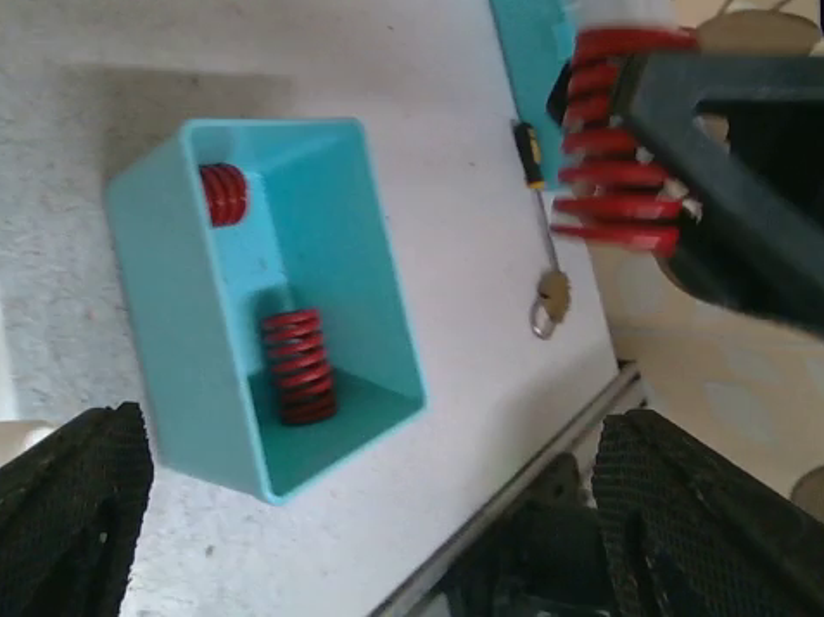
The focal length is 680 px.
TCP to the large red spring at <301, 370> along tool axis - 18.8 centimetres
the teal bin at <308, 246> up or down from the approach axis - down
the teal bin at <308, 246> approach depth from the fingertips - 23.7 centimetres
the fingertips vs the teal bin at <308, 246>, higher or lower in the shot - lower
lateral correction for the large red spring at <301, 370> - left
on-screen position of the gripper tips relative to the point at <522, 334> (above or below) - below
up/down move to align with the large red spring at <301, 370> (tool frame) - 13.9 centimetres down
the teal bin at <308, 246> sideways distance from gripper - 3.8 centimetres to the left
